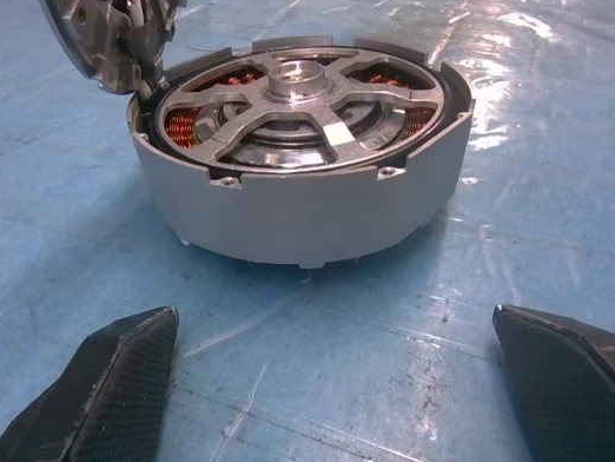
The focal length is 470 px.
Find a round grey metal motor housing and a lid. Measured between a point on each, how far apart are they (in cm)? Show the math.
Round grey metal motor housing: pixel (306, 216), depth ≈ 10.1 cm
Lid: pixel (113, 37), depth ≈ 11.2 cm
Gap in the image plane ≈ 6.6 cm
Depth gap = 11.2 - 10.1 = 1.1 cm
Distance = sqrt(gap in the image plane^2 + depth gap^2) = sqrt(6.6^2 + 1.1^2) = 6.7 cm
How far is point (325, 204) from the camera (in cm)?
9.9
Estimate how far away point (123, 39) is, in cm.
11.7
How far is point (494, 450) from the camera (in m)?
0.089
